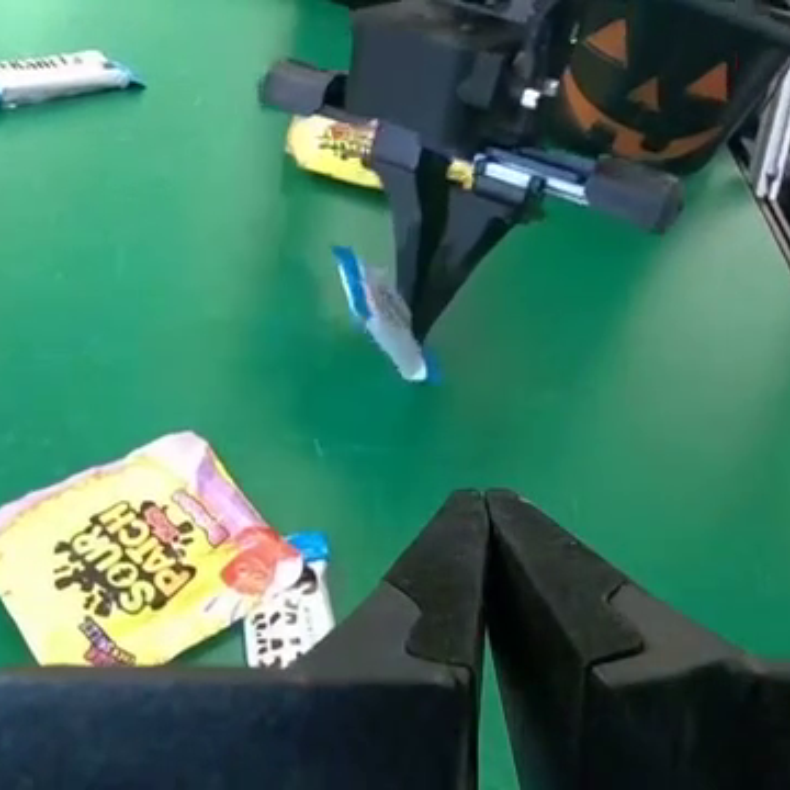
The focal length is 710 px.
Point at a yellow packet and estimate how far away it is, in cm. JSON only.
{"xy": [121, 549], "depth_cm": 22.3}
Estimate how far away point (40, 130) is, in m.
0.358
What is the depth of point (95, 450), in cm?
25.3
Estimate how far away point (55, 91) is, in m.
0.376
